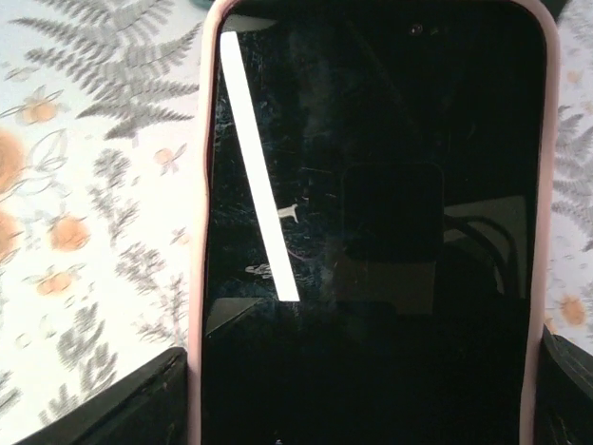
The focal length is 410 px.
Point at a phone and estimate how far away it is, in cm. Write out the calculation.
Pixel: (378, 100)
Edge pixels: (199, 210), (547, 224)
Apparent size = √((547 − 199)² + (224 − 210)²) = 348 px
Real size ≈ 7.4 cm
Depth = focal length × real size ÷ apparent size = 410 × 7.4 ÷ 348 = 8.7 cm
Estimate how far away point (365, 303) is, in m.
0.088
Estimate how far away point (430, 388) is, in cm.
8.7
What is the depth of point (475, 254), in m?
0.087
